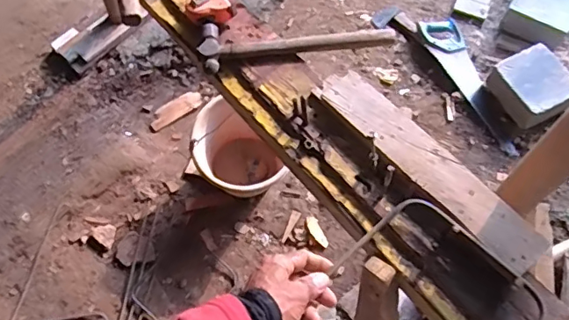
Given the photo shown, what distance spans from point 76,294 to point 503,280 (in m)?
1.242

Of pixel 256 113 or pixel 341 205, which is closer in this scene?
pixel 341 205

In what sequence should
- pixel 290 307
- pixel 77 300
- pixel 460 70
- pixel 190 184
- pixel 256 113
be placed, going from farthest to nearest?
pixel 460 70, pixel 190 184, pixel 77 300, pixel 256 113, pixel 290 307

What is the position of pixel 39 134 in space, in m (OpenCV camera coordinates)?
(-0.816, -0.083, 1.704)

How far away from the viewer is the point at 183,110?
5.651ft

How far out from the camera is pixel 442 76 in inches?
70.78

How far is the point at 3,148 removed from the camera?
1.709m

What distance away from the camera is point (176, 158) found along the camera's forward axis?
1644mm

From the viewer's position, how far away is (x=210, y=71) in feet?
2.397

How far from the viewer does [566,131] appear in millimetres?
604

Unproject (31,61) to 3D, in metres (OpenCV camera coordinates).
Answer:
(-0.909, -0.355, 1.840)

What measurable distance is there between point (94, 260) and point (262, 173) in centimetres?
55.8

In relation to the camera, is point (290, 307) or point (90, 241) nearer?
point (290, 307)

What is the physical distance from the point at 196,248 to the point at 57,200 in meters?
0.449

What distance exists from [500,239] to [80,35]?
163.4cm

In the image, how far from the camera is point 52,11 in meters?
1.839

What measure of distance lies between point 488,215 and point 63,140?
1.461 metres

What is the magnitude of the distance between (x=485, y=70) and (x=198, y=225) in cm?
112.3

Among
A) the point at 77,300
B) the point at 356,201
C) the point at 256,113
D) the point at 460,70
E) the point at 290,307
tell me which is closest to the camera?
the point at 290,307

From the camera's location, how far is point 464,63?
1.807 meters

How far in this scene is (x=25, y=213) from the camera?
60.67 inches

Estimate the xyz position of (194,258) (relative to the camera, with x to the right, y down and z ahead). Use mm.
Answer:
(-259, 282, 1475)
